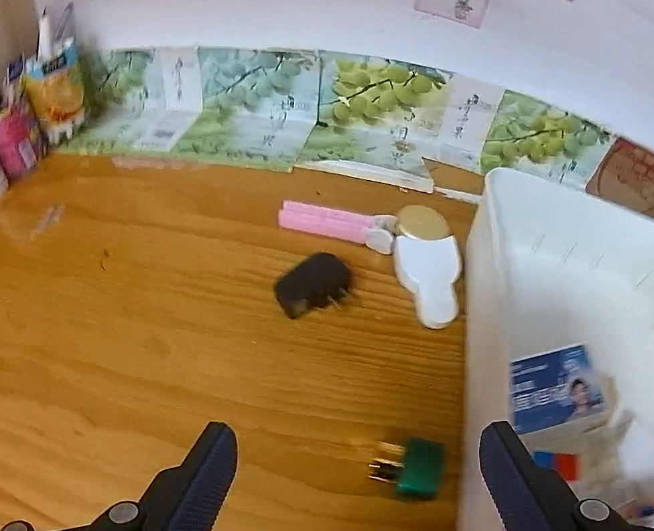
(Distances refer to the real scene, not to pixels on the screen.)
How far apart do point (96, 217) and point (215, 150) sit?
0.155m

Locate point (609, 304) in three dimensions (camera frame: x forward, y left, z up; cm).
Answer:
(35.3, -29.1, -3.1)

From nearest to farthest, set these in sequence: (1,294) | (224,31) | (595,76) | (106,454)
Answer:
(106,454) → (1,294) → (595,76) → (224,31)

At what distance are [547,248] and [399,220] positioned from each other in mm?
156

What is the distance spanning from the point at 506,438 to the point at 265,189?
0.365 metres

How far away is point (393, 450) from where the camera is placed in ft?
0.760

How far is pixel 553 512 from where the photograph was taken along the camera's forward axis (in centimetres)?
6.2

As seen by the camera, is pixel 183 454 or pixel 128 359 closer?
pixel 183 454

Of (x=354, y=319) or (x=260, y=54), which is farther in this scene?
(x=260, y=54)

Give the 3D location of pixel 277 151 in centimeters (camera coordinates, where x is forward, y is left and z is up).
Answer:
(45.6, 5.7, 13.1)

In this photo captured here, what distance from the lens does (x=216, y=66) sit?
1.504 ft

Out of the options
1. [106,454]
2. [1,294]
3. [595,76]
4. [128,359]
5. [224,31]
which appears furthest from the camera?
[224,31]

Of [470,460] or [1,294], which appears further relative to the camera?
[1,294]

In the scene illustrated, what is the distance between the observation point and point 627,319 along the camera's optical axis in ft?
1.124

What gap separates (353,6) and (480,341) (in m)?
0.358

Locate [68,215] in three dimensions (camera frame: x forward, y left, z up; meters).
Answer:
(0.386, 0.283, 0.063)

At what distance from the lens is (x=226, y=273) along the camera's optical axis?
346 millimetres

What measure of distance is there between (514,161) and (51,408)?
55.9 cm

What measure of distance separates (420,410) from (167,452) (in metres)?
0.184

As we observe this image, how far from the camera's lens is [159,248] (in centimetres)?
36.1

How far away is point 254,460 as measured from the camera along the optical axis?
250 millimetres

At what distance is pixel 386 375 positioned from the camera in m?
0.296

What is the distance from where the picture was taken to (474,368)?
280 millimetres
